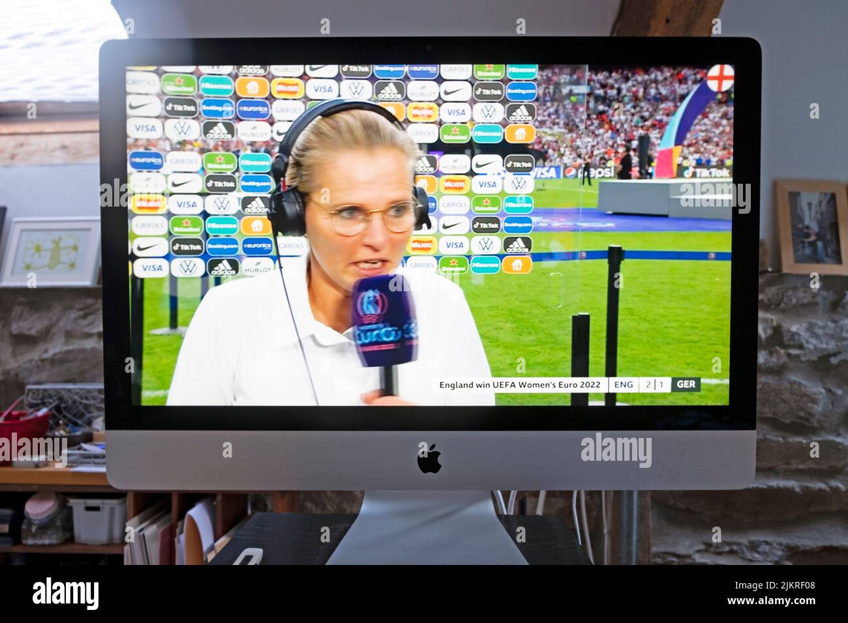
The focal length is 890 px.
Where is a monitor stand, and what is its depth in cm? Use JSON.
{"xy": [426, 530], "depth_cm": 89.6}
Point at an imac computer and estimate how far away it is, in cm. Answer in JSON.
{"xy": [431, 270], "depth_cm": 87.3}
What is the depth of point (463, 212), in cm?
87.5
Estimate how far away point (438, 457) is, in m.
0.879
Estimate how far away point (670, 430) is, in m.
0.872
